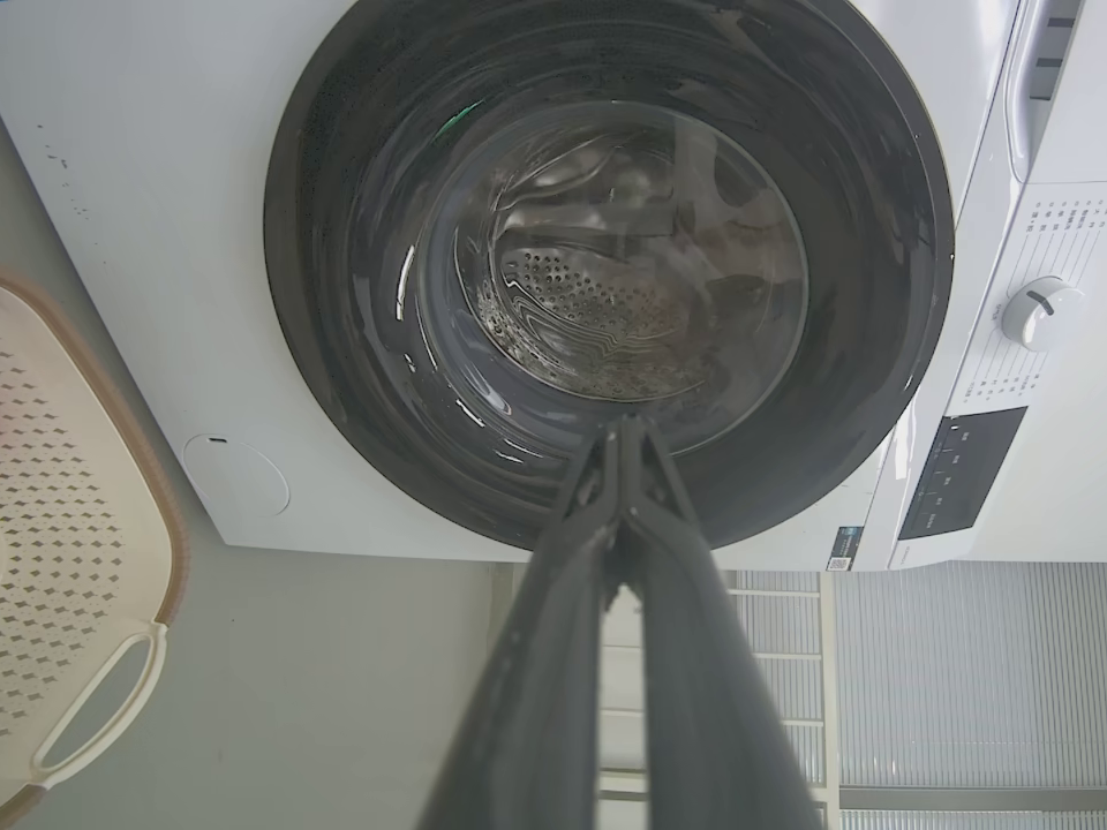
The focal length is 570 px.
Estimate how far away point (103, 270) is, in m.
0.461
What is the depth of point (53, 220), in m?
0.442
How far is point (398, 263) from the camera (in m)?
0.437
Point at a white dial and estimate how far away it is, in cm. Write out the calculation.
Pixel: (1043, 312)
Edges: (1023, 345), (1062, 281)
Span in the image = √((1062 − 1023)² + (345 − 281)²) = 75 px
Real span ≈ 5.5 cm
Distance = focal length × real span / span in the image = 570 × 5.5 / 75 = 41.8 cm
